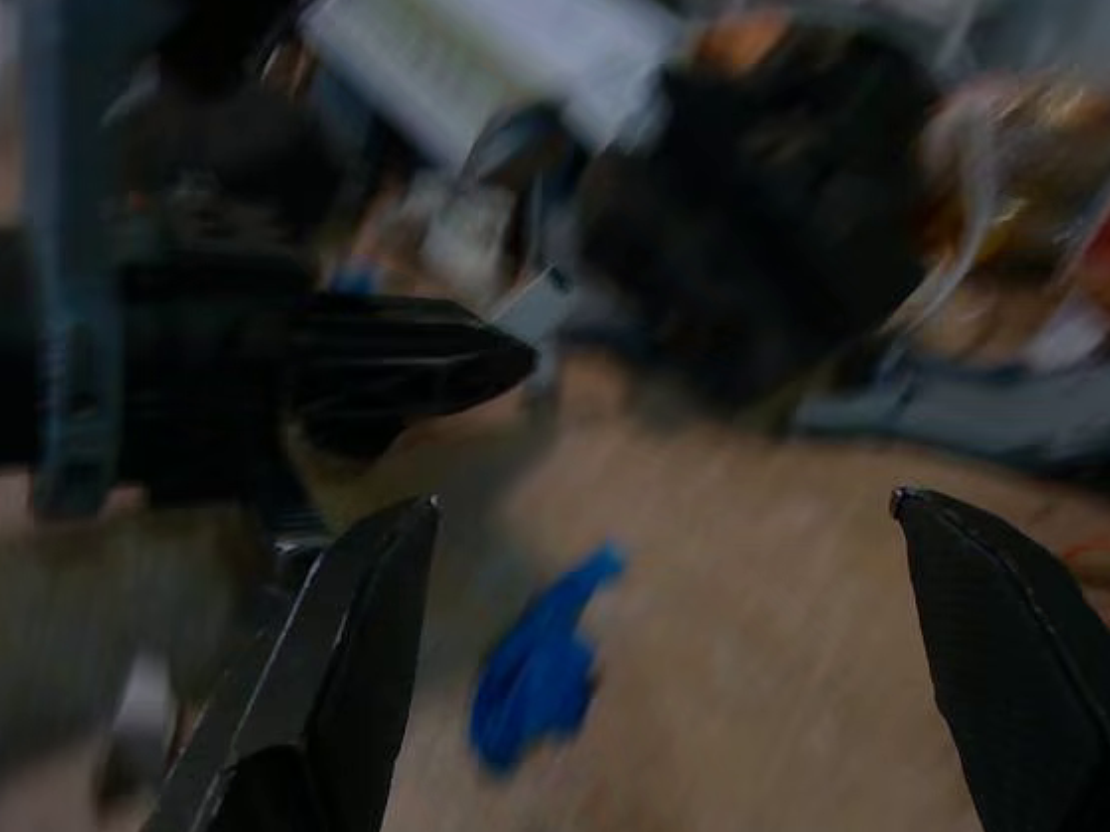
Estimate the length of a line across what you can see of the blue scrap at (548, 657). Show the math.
Real size ≈ 2.2 cm
Edges: (498, 644), (592, 669)
Apparent size = √((592 - 498)² + (669 - 644)²) = 97 px
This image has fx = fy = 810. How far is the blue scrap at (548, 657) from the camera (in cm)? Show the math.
Distance = focal length × real size / apparent size = 810 × 2.2 / 97 = 18.4 cm
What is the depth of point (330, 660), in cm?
7.0
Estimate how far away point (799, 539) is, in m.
0.22
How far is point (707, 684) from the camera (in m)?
0.18
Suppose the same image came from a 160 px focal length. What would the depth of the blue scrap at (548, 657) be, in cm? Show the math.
Distance = focal length × real size / apparent size = 160 × 2.2 / 97 = 3.6 cm
